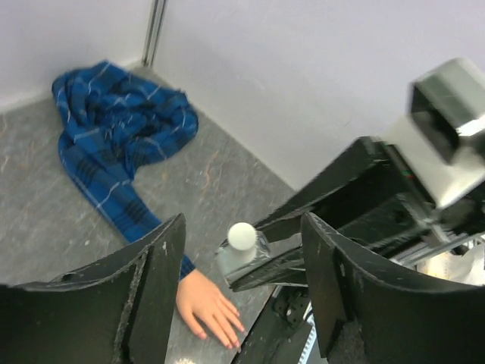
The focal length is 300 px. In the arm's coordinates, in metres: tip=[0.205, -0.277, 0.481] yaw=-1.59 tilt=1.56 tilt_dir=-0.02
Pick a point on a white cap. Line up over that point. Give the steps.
White cap: at (241, 234)
Going straight down, the gripper lands at: (232, 234)
Offset right in the picture ≈ 0.005 m
Offset up in the picture ≈ 0.001 m
Picture right, in the arm's axes = (cos(yaw), sin(yaw)) = (cos(-1.59), sin(-1.59)) = (-0.019, -1.000)
Picture up, in the arm's axes = (-sin(yaw), cos(yaw)) = (1.000, -0.019)
Move = offset right × picture right + offset up × picture up = 0.005 × (-0.019, -1.000) + 0.001 × (1.000, -0.019) = (0.001, -0.005) m
Target = tip + move = (0.205, -0.277) + (0.001, -0.005) = (0.206, -0.282) m
Distance to move = √(0.001² + (-0.005)²) = 0.005 m
Lined up before the move (within 0.02 m)? 0.005 < 0.02, so yes
